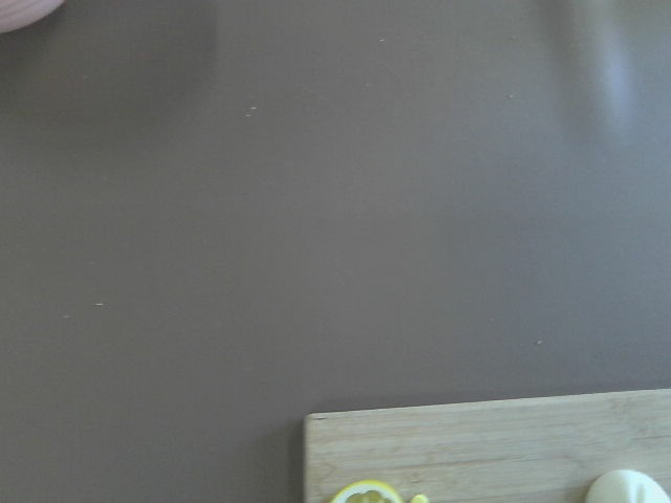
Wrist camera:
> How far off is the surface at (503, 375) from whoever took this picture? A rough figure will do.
around 15 in
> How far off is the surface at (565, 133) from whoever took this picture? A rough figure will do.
around 17 in
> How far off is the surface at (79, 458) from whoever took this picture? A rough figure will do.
around 13 in
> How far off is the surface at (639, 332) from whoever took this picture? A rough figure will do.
around 16 in
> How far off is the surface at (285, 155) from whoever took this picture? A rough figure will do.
around 15 in
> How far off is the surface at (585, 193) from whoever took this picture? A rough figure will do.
around 17 in
